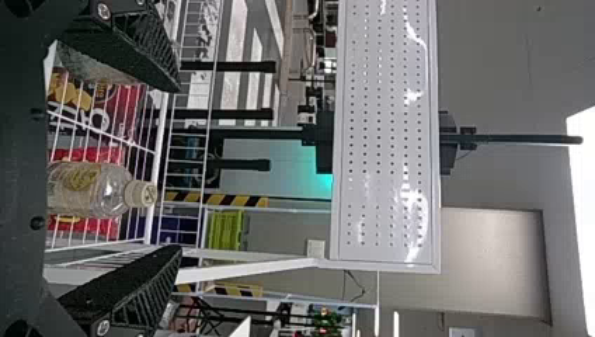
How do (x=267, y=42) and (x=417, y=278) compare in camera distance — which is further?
(x=267, y=42)

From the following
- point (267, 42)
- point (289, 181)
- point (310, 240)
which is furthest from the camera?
point (267, 42)

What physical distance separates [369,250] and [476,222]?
6.130ft

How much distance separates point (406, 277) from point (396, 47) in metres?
1.797

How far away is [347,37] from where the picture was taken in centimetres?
61.4

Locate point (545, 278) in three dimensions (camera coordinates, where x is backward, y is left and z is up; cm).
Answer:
(-193.7, -155.9, -71.6)

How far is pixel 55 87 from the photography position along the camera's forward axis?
0.536 meters

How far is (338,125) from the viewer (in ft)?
1.869

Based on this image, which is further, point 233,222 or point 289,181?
point 289,181

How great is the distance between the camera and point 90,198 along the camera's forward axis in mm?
320

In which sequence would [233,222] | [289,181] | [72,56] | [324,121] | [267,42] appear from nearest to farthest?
[72,56]
[324,121]
[233,222]
[289,181]
[267,42]

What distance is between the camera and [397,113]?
1.878 feet

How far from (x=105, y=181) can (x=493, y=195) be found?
290.0cm

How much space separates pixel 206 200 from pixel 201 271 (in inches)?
77.37

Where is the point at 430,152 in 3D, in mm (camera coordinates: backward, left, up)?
(-555, -234, 27)

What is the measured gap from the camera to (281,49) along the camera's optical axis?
634.4 centimetres

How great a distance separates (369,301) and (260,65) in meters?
1.651

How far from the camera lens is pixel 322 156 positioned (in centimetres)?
156.5

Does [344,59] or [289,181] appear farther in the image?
[289,181]

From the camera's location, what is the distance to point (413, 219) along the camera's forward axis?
21.06 inches

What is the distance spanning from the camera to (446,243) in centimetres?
203.8

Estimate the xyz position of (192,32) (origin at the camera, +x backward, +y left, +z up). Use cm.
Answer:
(-257.9, 92.9, 114.2)

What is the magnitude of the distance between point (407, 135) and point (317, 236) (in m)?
1.659
